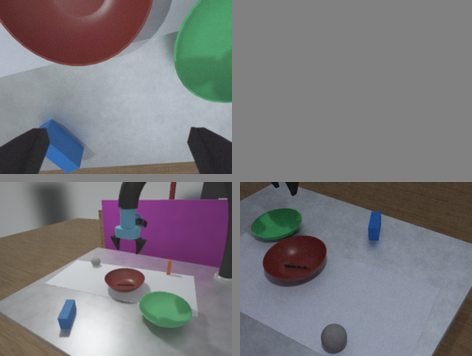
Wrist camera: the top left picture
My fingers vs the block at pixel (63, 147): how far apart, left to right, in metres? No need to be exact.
left by 0.10

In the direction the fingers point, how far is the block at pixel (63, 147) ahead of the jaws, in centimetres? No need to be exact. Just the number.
17

